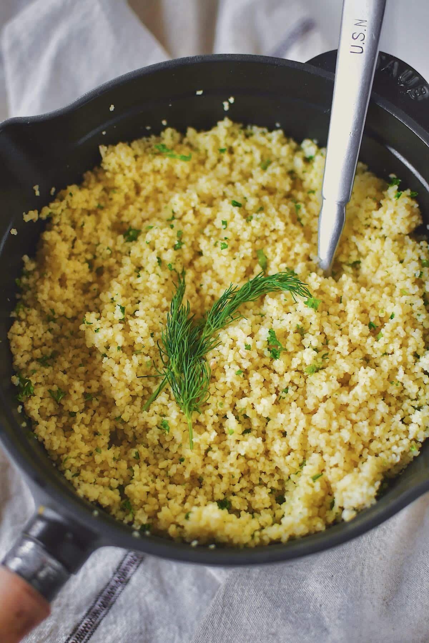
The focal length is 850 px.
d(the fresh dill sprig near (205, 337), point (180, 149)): 4.7 inches
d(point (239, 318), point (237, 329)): 0.5 inches
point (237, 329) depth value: 18.0 inches
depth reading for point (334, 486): 17.0 inches
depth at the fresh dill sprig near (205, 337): 18.2 inches
